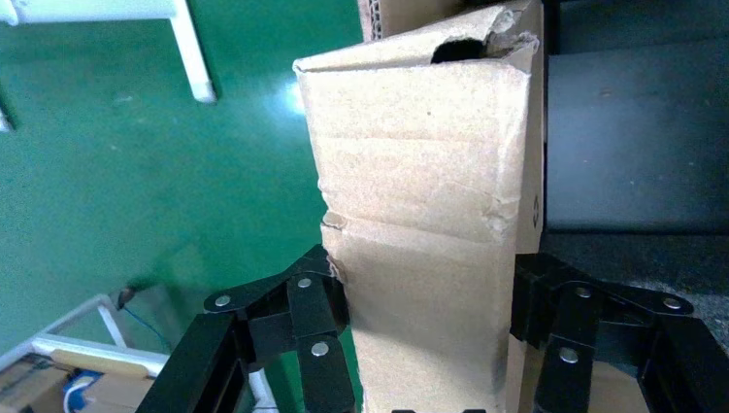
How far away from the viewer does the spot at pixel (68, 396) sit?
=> 1313 mm.
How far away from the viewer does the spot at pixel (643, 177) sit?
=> 369 mm.
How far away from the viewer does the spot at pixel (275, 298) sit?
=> 128 mm.
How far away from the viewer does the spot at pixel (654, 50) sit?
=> 329 mm.
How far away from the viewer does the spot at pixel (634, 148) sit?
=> 363 mm.
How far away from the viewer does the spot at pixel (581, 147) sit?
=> 381 mm.
